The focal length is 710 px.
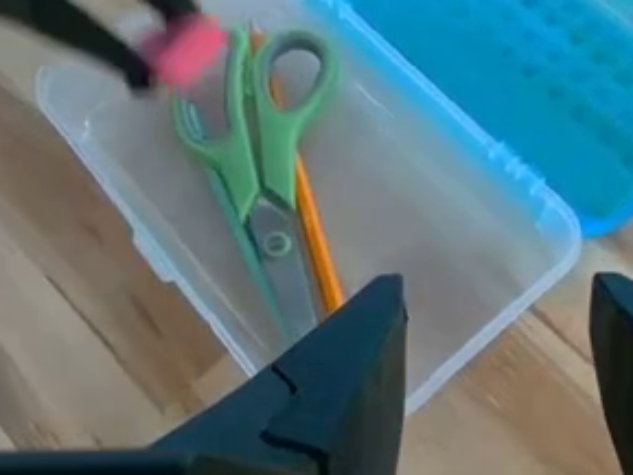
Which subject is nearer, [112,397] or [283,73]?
[112,397]

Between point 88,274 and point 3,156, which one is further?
point 3,156

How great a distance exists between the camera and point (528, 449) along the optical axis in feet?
0.892

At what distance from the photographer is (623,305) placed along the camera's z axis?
8.8cm

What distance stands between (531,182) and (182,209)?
0.152 metres

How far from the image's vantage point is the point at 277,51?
1.113ft

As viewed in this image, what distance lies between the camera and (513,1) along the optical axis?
0.364m

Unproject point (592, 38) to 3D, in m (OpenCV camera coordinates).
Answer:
(0.144, -0.104, 0.350)

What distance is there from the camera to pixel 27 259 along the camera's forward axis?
32.5 cm

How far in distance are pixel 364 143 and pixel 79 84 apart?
0.138 meters

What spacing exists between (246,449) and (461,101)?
0.990 feet

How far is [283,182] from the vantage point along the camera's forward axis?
0.308 meters

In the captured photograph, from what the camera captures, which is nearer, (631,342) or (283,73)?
(631,342)

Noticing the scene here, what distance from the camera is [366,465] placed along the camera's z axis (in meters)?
0.077

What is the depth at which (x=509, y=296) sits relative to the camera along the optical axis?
297 mm

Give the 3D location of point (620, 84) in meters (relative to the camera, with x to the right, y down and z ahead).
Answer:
(0.153, -0.077, 0.337)

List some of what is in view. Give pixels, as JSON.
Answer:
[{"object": "clear plastic box", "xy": [412, 235]}]

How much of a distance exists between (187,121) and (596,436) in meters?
0.221
